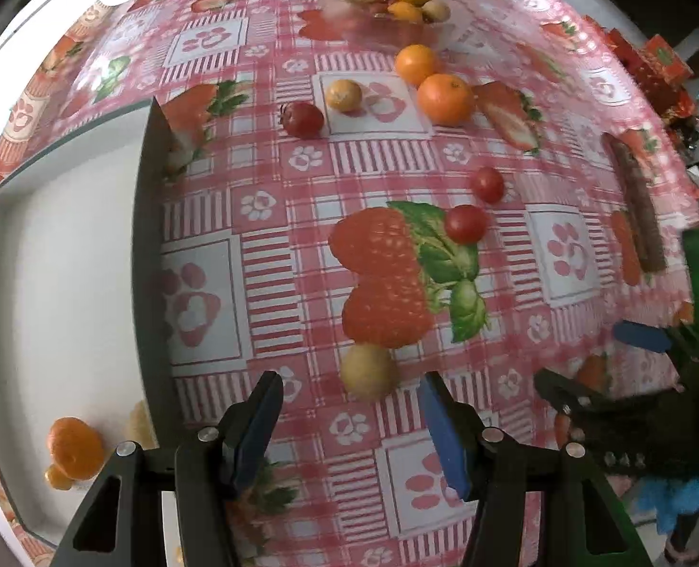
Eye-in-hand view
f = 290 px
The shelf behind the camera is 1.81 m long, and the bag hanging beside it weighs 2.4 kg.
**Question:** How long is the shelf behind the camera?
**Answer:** The shelf is 1.81 m long.

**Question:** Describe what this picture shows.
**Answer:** Black gripper fingers reach toward a small round yellowish fruit, with other small fruits and a white tray nearby.

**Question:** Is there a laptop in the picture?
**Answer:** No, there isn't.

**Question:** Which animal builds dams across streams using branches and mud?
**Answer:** The beaver.

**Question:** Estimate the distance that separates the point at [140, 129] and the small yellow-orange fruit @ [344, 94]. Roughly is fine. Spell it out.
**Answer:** One hundred thirty-five millimetres

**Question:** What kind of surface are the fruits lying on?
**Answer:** They are on a table covered with a red and white checked cloth printed with strawberries and paw prints.

